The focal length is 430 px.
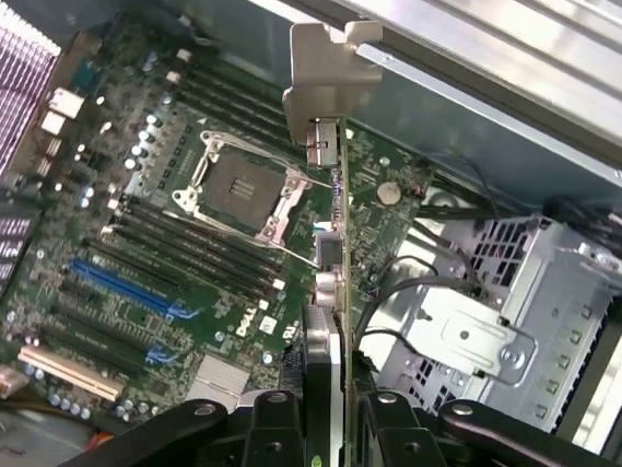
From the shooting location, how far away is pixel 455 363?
0.292m

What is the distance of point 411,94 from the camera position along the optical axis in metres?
0.245

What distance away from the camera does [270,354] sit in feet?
1.190

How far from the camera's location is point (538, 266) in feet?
0.968

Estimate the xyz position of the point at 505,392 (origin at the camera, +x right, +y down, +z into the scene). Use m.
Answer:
(0.134, 0.109, 0.295)

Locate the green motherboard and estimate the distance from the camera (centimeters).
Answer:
[177,243], 36.0 centimeters

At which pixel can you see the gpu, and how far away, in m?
(337, 298), 0.147 m

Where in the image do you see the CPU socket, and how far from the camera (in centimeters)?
(239,193), 36.2 centimeters

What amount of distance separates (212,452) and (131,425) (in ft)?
1.009

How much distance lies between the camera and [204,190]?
0.361 metres

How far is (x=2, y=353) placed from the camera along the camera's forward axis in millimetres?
354

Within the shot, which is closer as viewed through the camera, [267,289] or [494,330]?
[494,330]

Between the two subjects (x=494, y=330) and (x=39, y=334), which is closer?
(x=494, y=330)

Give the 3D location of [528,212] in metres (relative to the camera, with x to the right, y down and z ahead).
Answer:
(0.191, -0.018, 0.378)

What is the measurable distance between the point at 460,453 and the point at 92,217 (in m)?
0.347

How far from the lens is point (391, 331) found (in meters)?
0.379

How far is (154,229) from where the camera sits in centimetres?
35.9

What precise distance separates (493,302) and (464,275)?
0.070m

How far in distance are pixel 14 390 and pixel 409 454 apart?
0.379 meters
